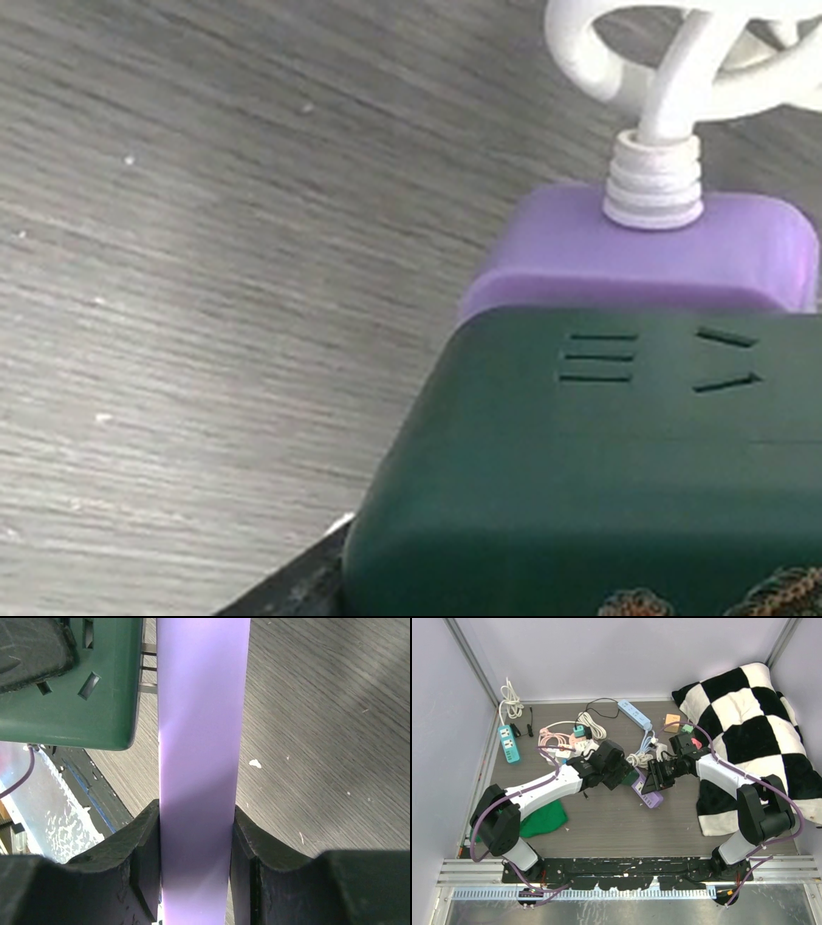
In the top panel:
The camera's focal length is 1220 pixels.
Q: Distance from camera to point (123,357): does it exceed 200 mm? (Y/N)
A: Y
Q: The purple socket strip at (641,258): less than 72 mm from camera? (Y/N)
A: N
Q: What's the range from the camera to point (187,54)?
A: 222 mm
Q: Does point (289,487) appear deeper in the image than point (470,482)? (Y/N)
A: Y
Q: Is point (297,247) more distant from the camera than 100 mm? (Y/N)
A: Y
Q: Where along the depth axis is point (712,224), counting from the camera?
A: 178 mm
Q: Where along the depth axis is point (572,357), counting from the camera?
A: 140 mm
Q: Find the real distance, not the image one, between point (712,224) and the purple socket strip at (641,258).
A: 16 mm
